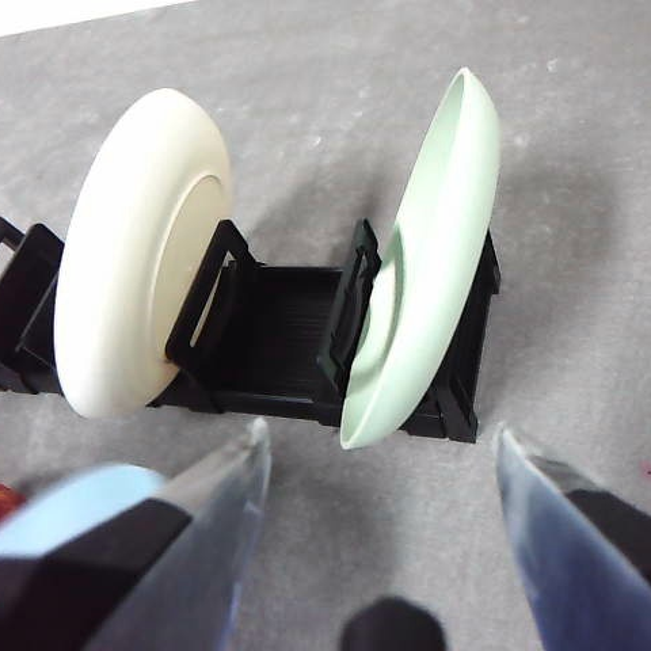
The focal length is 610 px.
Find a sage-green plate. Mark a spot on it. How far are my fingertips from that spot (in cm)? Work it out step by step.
Where the fingertips would meet: pixel (383, 441), depth: about 13.4 cm
Sage-green plate: pixel (434, 259), depth: about 22.6 cm
Forward = object depth - fingertip depth = 22.6 - 13.4 = 9.2 cm
Right of the fingertips: about 1.9 cm
Down from the fingertips: about -5.0 cm
Straight-line distance = sqrt(forward^2 + right^2 + down^2) = sqrt(9.2^2 + 1.9^2 + (-5.0)^2) = 10.6 cm
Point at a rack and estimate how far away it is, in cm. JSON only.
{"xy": [266, 341], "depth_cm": 43.6}
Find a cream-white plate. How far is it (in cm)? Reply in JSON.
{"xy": [144, 259], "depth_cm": 29.8}
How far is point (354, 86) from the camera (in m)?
0.563
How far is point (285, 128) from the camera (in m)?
0.560
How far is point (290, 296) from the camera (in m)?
0.452
